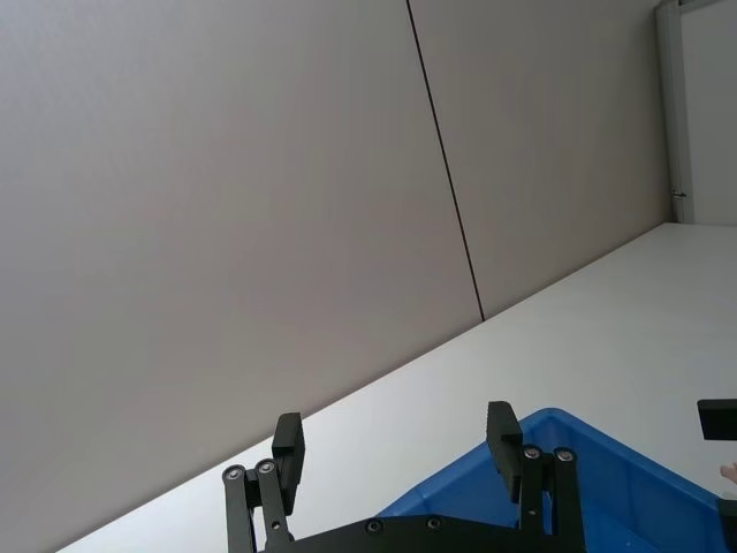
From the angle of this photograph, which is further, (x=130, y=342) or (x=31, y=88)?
(x=130, y=342)

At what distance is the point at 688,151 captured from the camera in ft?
2.332

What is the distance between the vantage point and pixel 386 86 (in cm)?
53.6

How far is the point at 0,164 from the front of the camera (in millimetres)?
383

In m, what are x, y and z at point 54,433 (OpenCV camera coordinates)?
(-0.300, 0.156, 0.428)

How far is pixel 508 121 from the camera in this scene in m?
0.620

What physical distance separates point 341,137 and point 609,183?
1.538ft

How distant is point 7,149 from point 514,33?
587 millimetres

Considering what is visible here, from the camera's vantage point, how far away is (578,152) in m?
0.686

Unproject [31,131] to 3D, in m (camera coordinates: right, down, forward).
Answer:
(-0.294, -0.120, 0.390)

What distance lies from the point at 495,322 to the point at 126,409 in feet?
1.480

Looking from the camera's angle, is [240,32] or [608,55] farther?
[608,55]

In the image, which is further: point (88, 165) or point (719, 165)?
point (719, 165)

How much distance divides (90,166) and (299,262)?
0.222m

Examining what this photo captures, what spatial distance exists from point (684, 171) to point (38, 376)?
0.910m

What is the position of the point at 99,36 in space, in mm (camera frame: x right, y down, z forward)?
(-243, -210, 403)

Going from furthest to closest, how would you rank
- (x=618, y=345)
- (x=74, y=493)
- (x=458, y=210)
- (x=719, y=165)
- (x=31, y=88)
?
(x=719, y=165) → (x=458, y=210) → (x=618, y=345) → (x=74, y=493) → (x=31, y=88)

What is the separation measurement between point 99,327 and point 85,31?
26.9 cm

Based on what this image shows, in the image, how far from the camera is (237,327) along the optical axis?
0.494 metres

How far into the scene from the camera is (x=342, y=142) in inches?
20.51

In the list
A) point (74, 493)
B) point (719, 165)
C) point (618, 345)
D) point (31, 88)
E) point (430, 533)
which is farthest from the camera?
point (719, 165)

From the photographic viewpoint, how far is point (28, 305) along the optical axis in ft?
1.325

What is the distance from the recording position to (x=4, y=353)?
1.312 feet
